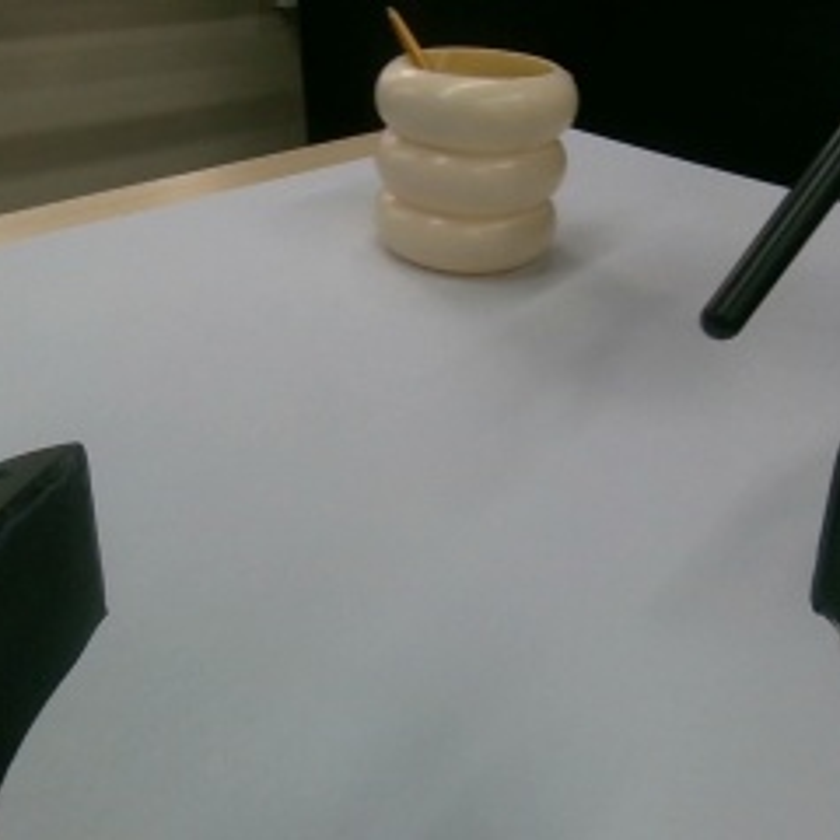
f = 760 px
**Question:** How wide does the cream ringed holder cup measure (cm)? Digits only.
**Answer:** 9.8

